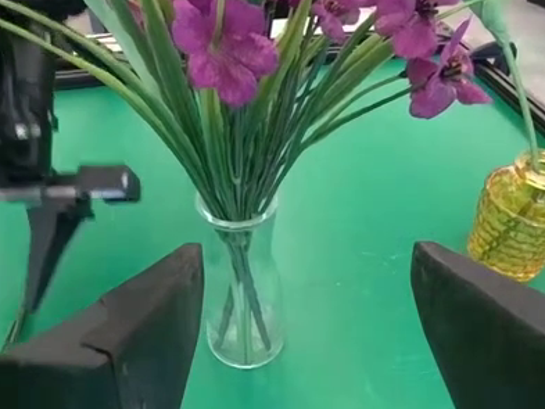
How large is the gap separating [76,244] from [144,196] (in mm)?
82

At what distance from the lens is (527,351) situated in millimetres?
68

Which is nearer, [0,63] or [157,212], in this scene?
[0,63]

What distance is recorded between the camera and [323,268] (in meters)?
0.389

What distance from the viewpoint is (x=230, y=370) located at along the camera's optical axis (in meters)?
0.322

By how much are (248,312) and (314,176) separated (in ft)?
0.711

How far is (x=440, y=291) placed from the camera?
0.092 metres

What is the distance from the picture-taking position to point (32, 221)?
0.948ft

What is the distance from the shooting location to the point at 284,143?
0.206 m

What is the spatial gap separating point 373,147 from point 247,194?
330mm

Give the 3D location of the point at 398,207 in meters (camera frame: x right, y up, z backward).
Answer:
(0.123, -0.002, -0.445)

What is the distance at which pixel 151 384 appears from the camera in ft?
0.235

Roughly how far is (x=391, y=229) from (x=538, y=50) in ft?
8.800

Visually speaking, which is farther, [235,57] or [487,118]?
[487,118]

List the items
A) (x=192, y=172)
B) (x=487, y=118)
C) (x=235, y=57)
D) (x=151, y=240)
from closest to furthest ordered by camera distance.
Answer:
(x=235, y=57) → (x=192, y=172) → (x=151, y=240) → (x=487, y=118)

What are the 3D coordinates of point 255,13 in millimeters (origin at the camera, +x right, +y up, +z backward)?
(-5, 61, -141)

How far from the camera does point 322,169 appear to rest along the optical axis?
0.487 m

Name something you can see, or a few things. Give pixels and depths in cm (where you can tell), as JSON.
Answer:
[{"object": "clear vase", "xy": [240, 296]}, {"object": "small yellow vase", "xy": [526, 214], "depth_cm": 33.4}]
